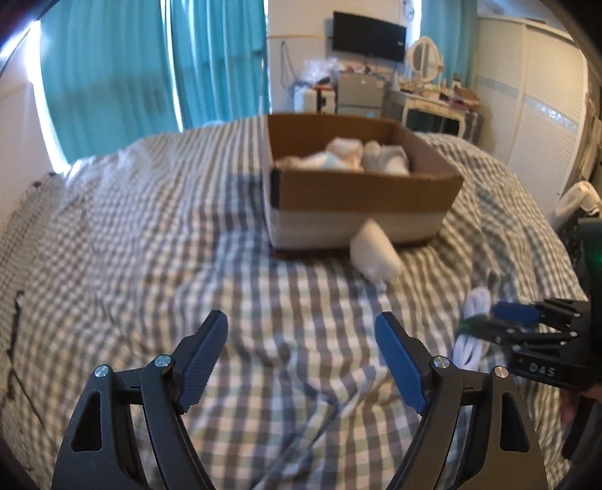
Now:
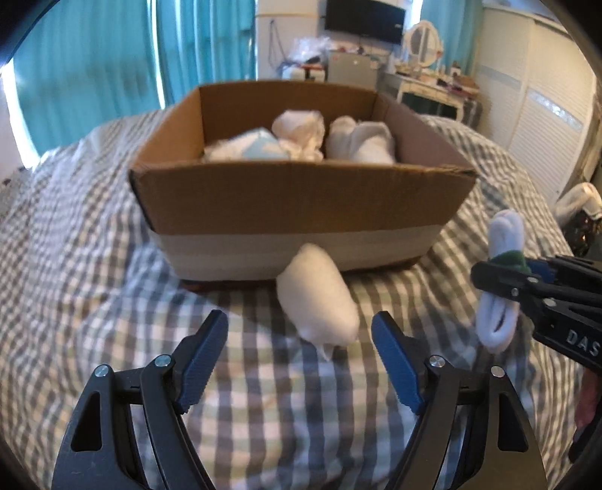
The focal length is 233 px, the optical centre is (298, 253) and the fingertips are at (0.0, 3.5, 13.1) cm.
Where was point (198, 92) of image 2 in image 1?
[266, 119]
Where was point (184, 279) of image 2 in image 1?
[280, 248]
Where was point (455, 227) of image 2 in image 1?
[455, 219]
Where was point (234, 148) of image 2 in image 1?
[314, 162]
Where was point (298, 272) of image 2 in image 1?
[365, 235]
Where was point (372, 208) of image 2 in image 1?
[402, 200]
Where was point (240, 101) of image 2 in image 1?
[297, 128]
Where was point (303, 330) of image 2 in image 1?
[369, 269]
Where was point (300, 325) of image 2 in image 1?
[368, 266]
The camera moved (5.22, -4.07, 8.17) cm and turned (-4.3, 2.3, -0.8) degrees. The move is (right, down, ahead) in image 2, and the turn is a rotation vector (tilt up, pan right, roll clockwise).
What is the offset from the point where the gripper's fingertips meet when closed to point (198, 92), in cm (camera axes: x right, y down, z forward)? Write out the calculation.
Match in image 1: (266, 119)
Lens distortion: too large to triangulate
Depth ≈ 18.0 cm
Right of the camera ≈ -10.3 cm
Down from the camera ≈ -16.6 cm
Offset = (right, down, depth) - fingertips = (-10.3, -16.6, 18.0) - (0.0, 3.5, 13.1) = (-10.3, -20.1, 4.9) cm
Would the fingertips close on that exact spot? no
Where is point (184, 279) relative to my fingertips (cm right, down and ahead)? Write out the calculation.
Match in image 1: (280, 248)
Lens distortion: too large to triangulate
Depth ≈ 14.5 cm
Right of the camera ≈ -7.8 cm
Down from the camera ≈ 1.8 cm
Offset = (right, down, depth) - fingertips = (-7.8, 1.8, 14.5) - (0.0, 3.5, 13.1) = (-7.8, -1.7, 1.4) cm
Would the fingertips close on that exact spot? no
